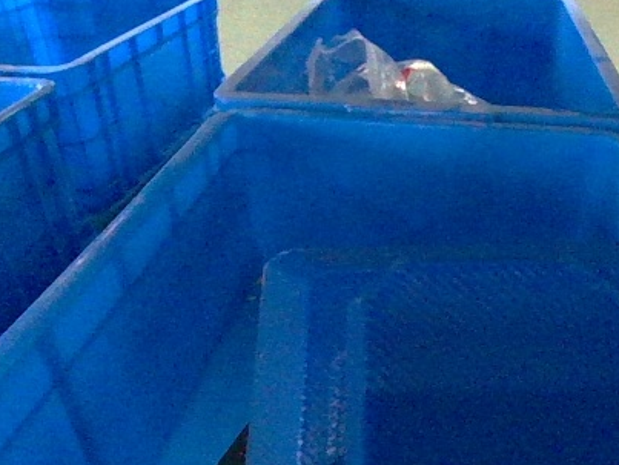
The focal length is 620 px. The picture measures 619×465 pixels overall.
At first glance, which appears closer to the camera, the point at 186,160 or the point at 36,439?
the point at 36,439

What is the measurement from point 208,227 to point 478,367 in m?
0.414

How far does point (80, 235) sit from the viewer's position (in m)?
0.632

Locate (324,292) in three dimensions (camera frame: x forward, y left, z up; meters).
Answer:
(0.067, -0.002, -0.007)

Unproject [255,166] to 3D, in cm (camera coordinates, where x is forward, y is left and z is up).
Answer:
(52.4, 4.3, 5.4)

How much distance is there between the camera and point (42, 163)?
57.1cm

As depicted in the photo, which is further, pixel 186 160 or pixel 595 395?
pixel 186 160

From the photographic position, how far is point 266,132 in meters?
0.511

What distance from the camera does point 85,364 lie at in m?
0.320

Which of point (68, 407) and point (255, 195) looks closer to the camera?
point (68, 407)

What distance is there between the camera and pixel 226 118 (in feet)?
1.638

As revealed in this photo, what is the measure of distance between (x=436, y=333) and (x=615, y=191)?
41.8 centimetres

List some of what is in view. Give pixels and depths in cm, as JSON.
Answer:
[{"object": "blue bin", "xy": [86, 398], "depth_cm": 32.2}]

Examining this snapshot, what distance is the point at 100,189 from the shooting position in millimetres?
690

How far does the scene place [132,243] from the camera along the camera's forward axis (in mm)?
362

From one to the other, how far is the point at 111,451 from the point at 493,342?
1.070 ft

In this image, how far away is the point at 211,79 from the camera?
3.151 ft
